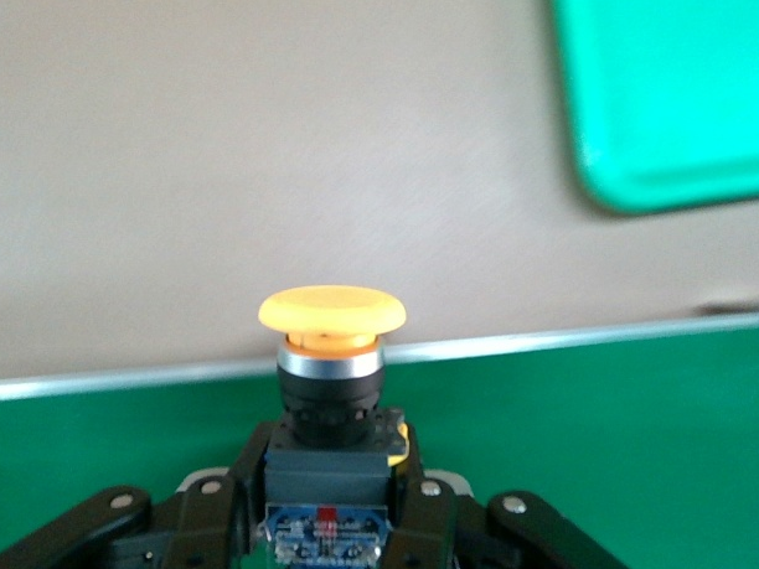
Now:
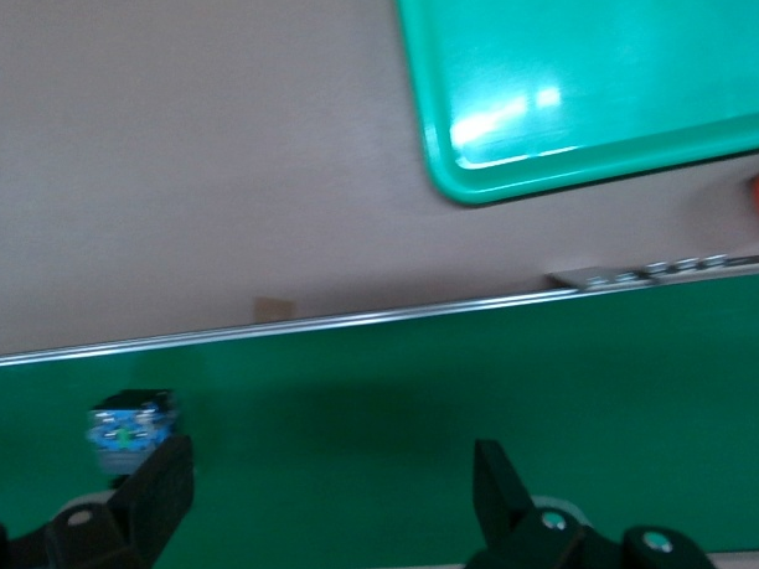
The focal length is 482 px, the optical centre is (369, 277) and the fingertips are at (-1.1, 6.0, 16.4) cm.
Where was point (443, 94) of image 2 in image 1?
[611, 93]
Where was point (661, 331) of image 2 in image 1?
out of view
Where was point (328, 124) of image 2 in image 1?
[447, 119]
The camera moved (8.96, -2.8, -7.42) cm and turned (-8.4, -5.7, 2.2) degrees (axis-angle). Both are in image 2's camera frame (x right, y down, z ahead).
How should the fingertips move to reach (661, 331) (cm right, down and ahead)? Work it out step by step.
Same point in image 1: out of view, so can't triangulate
Estimated depth ~ 24.3 cm
Right of the camera ~ 14.9 cm
Down from the camera ~ 2.8 cm
From the fingertips = (right, down, depth) - fingertips = (14.9, 2.8, 24.3) - (-1.1, 6.0, 16.4) = (16.0, -3.2, 7.9) cm
Between the fingers? no
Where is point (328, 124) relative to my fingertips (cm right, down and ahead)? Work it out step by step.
Same point in image 1: (447, 119)
Lens distortion: small
Without the rotation = (447, 119) rotated by (8.4, 5.7, -2.2) degrees = (496, 27)
Shift in x = 496 - 328 = 168 px
Pixels from centre = 496 - 369 = 127 px
Depth = (focal length * move right - pixels from centre * move ahead) / shift = (482 * 8.96 - 127 * (-7.42)) / 168 = (4318.72 - (-942.34)) / 168 = 5261.06 / 168 = 31.3 cm
Right of the camera = (x - centre x) * depth / focal length = (328 - 369) * 31.3 / 482 = -2.7 cm
Down from the camera = (y - centre y) * depth / focal length = (124 - 277) * 31.3 / 482 = -9.9 cm
From the fingertips = (right, down, depth) - fingertips = (-2.7, -9.9, 31.3) - (-1.1, 6.0, 16.4) = (-1.6, -15.9, 14.9) cm
Between the fingers? no
